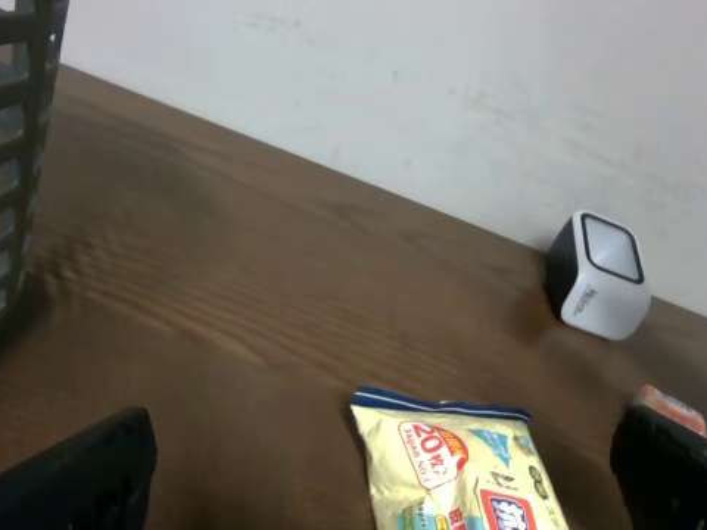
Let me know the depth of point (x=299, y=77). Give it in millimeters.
558 mm
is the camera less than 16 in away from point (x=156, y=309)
yes
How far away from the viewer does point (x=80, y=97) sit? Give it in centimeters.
52.7 cm
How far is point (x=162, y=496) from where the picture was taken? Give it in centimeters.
23.1 cm
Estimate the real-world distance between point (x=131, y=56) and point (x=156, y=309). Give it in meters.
0.393 m
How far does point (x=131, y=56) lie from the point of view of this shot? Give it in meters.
0.573 m
